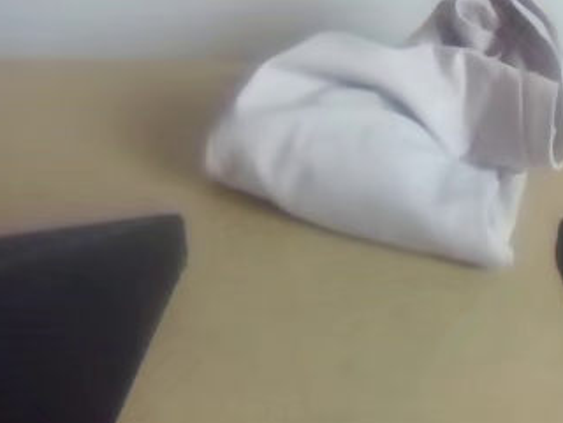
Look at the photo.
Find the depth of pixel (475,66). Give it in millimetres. 336 millimetres
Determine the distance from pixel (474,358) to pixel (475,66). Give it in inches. 6.9 inches
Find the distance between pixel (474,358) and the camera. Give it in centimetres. 25.4 centimetres
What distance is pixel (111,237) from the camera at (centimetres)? 9.0 centimetres
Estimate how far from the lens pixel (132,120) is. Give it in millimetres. 455 millimetres
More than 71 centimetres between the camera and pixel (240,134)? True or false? false
